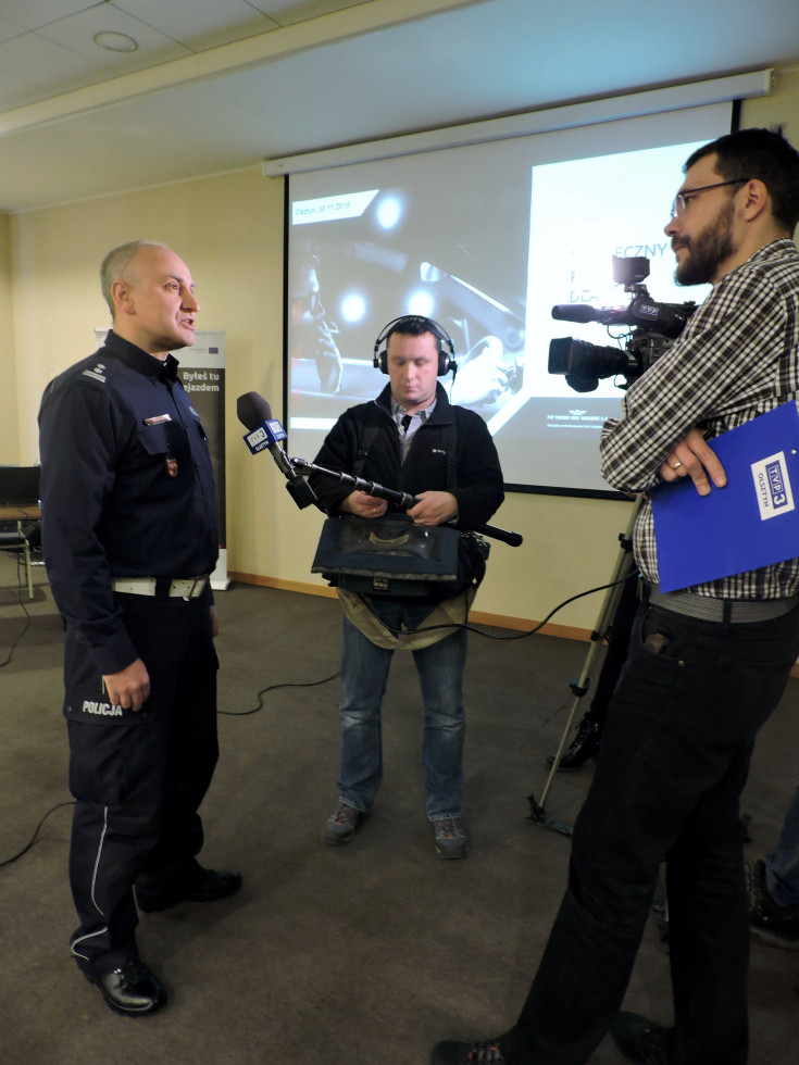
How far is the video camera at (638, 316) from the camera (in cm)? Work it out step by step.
Edges: (649, 267), (547, 370)
True span ≈ 28.2 cm
Span in pixels = √((649 - 547)² + (370 - 267)²) = 145 px
Focal length ≈ 690 px
Depth = focal length × true span / span in pixels = 690 × 28.2 / 145 = 134.2 cm
